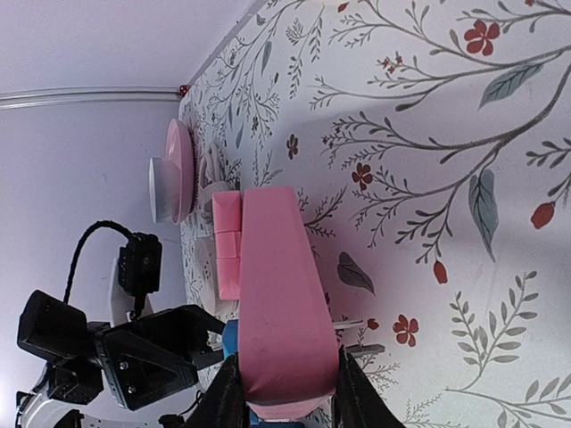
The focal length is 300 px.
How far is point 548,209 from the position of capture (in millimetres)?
74

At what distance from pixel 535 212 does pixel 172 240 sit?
74.1 cm

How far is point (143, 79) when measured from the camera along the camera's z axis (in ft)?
1.836

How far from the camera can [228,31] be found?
0.358 metres

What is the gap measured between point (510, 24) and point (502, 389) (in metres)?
0.137

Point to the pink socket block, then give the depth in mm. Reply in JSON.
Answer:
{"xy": [281, 331], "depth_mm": 91}

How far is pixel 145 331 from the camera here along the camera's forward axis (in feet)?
0.782

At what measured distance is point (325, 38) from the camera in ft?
0.550

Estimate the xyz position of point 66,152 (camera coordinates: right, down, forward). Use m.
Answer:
(-0.507, -0.139, 0.564)

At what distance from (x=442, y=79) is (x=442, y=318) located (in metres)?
0.100

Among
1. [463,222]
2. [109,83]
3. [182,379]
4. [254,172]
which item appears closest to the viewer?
[463,222]

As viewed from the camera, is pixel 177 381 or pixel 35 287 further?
pixel 35 287

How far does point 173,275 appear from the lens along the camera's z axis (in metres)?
0.725

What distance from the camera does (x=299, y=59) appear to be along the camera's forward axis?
195 millimetres

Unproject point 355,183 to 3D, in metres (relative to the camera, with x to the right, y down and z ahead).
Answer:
(0.036, -0.016, 0.159)

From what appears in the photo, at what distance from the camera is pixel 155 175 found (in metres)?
0.464

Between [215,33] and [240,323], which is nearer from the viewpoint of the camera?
[240,323]

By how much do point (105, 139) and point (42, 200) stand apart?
0.211 metres
